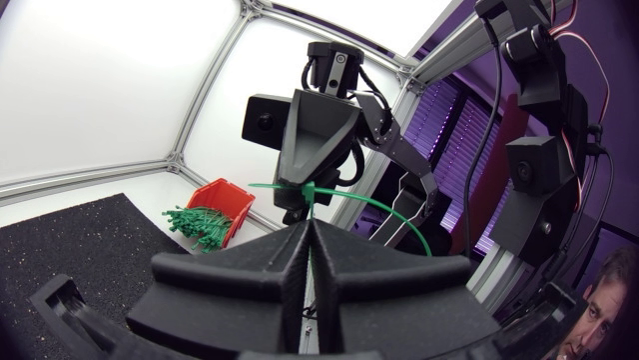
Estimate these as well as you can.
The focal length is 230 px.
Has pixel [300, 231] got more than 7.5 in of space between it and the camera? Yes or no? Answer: No.
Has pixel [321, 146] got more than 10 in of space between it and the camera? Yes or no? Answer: No.
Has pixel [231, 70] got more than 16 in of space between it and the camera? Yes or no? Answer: Yes.
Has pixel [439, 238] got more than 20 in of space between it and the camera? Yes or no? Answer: Yes.
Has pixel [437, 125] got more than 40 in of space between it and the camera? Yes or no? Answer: Yes.
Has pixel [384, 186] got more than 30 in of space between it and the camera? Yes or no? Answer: Yes.
